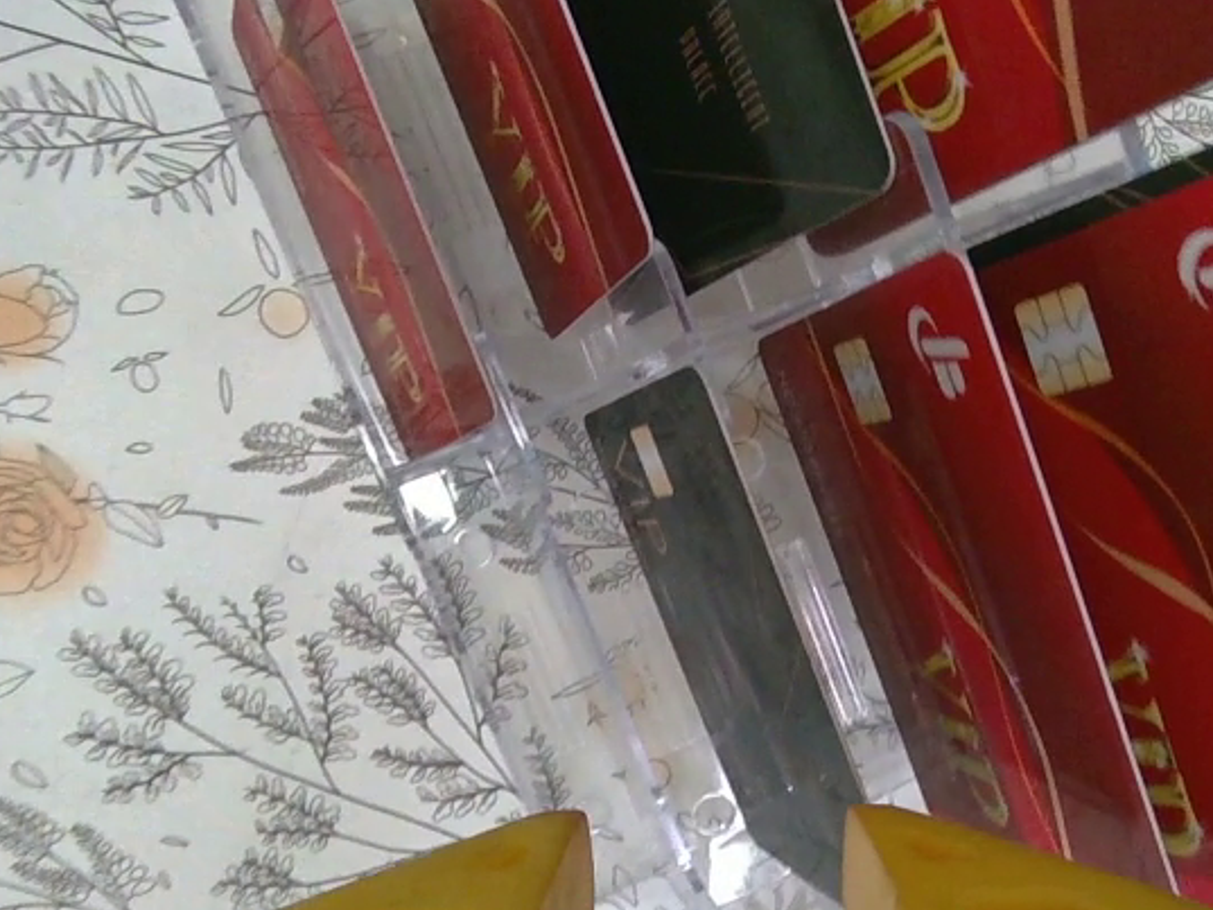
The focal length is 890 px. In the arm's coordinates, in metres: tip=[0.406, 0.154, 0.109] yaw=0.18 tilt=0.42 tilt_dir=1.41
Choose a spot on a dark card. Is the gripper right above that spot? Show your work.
Dark card: pixel (735, 91)
Going straight down, the gripper lands at: (647, 667)
Offset right in the image ≈ 0.004 m
Offset up in the image ≈ 0.085 m
Image right, in the arm's axes = (cos(yaw), sin(yaw)) = (cos(0.18), sin(0.18)) = (0.984, 0.179)
Image up, in the arm's axes = (-sin(yaw), cos(yaw)) = (-0.179, 0.984)
Move = offset right · image right + offset up · image up = 0.004 · (0.984, 0.179) + 0.085 · (-0.179, 0.984) = (-0.011, 0.084) m
Goal = tip + move = (0.406, 0.154) + (-0.011, 0.084) = (0.395, 0.238) m
Length of the move = √((-0.011)² + 0.084²) = 0.085 m
Lined up (within 0.02 m)? 0.085 ≥ 0.02, so no
